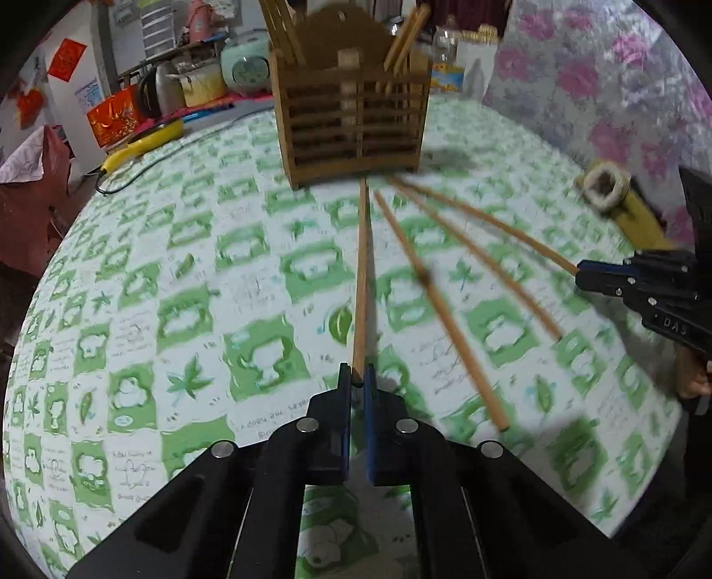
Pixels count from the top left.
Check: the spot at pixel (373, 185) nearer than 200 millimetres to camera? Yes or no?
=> no
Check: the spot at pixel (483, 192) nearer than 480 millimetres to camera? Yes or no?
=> yes
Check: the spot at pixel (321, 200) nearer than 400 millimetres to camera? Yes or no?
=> yes
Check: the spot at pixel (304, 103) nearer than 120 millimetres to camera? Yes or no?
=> no
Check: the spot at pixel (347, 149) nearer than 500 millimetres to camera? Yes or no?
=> yes
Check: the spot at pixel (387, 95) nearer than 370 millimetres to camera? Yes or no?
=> yes
